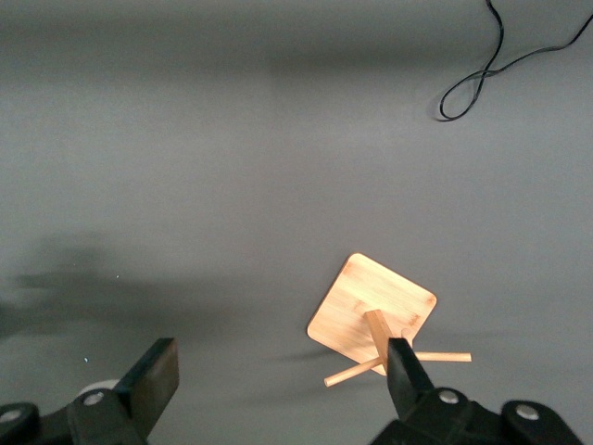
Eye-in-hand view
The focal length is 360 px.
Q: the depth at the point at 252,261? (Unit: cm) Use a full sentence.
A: Seen from the camera, the point at 252,261 lies at a depth of 58.1 cm.
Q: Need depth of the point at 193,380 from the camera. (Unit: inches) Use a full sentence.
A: The range from the camera to the point at 193,380 is 24.1 in.
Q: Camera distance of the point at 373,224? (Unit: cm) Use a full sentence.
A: The estimated depth of the point at 373,224 from the camera is 57.1 cm.
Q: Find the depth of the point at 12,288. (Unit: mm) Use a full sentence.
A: The distance from the camera to the point at 12,288 is 590 mm.
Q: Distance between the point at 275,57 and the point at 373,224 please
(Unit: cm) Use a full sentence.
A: The distance separating the point at 275,57 and the point at 373,224 is roughly 29.7 cm.
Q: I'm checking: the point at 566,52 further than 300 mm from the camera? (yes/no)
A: yes
